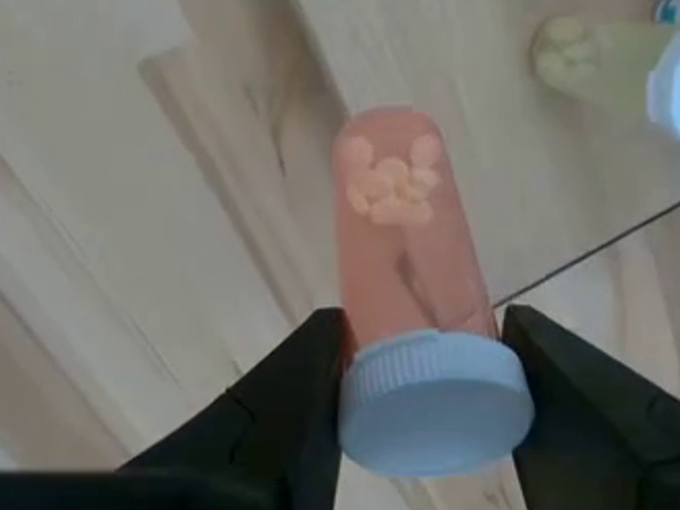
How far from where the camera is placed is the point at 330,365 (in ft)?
0.29

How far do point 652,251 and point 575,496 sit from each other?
0.24 metres

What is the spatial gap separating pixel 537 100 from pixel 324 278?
0.10 m

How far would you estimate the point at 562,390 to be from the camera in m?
0.08

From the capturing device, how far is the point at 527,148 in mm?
202

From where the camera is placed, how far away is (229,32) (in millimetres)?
209

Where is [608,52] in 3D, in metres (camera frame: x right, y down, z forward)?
(0.067, -0.051, 0.165)

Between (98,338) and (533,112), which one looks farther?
(98,338)

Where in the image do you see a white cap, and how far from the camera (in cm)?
(434,405), 8.5 cm

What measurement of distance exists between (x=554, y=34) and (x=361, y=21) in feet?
0.18

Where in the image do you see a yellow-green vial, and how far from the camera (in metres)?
(618, 59), 0.159 metres

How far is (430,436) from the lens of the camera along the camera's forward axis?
0.09m

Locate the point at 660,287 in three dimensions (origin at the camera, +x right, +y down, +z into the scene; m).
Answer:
(0.145, 0.014, 0.301)

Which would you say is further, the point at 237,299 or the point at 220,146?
the point at 237,299

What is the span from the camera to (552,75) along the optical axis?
0.19m

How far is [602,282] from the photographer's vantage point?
0.29 meters

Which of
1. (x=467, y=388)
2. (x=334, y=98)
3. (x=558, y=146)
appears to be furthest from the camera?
(x=558, y=146)

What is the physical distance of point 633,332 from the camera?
0.31 metres
